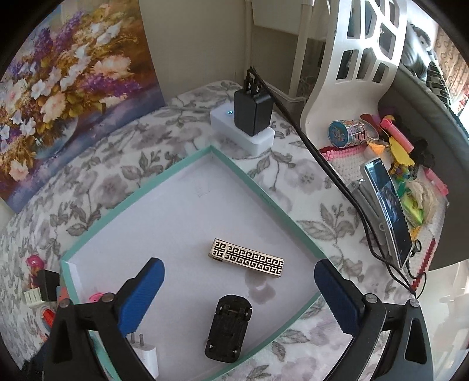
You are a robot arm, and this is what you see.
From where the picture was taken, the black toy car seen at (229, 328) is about 0.145 meters away.
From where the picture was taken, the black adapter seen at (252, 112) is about 0.213 meters away.
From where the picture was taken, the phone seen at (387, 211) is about 0.182 meters away.
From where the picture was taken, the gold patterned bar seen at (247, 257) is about 0.187 meters away.
